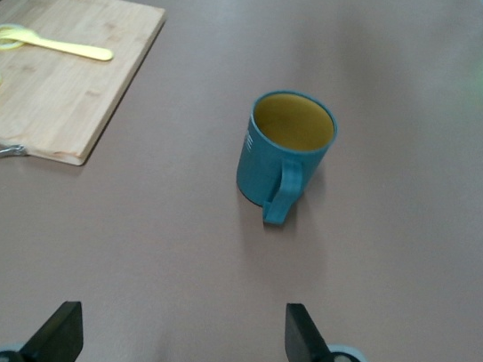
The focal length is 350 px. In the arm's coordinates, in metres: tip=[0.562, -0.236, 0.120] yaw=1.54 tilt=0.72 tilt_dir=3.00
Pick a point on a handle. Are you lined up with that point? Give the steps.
Handle: at (277, 209)
Going straight down, the gripper lands at: (180, 357)
Gap right in the image ~ 0.084 m
Gap up in the image ~ 0.120 m
Image right, in the arm's axes = (cos(yaw), sin(yaw)) = (cos(1.54), sin(1.54)) = (0.031, 1.000)
Image up, in the arm's axes = (-sin(yaw), cos(yaw)) = (-1.000, 0.031)
Move = gap right * image right + gap up * image up = 0.084 * (0.031, 1.000) + 0.120 * (-1.000, 0.031) = (-0.117, 0.088) m
New position = tip + move = (0.562, -0.236) + (-0.117, 0.088) = (0.445, -0.148) m
Distance to move = sqrt((-0.117)**2 + 0.088**2) = 0.146 m
Lined up (within 0.02 m)? 0.146 >= 0.02, so no
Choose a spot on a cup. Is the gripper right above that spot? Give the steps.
Cup: at (292, 129)
Going straight down, the gripper lands at: (180, 357)
Gap right in the image ~ 0.109 m
Gap up in the image ~ 0.208 m
Image right, in the arm's axes = (cos(yaw), sin(yaw)) = (cos(1.54), sin(1.54)) = (0.031, 1.000)
Image up, in the arm's axes = (-sin(yaw), cos(yaw)) = (-1.000, 0.031)
Move = gap right * image right + gap up * image up = 0.109 * (0.031, 1.000) + 0.208 * (-1.000, 0.031) = (-0.205, 0.115) m
New position = tip + move = (0.562, -0.236) + (-0.205, 0.115) = (0.357, -0.121) m
Distance to move = sqrt((-0.205)**2 + 0.115**2) = 0.235 m
Lined up (within 0.02 m)? 0.235 >= 0.02, so no
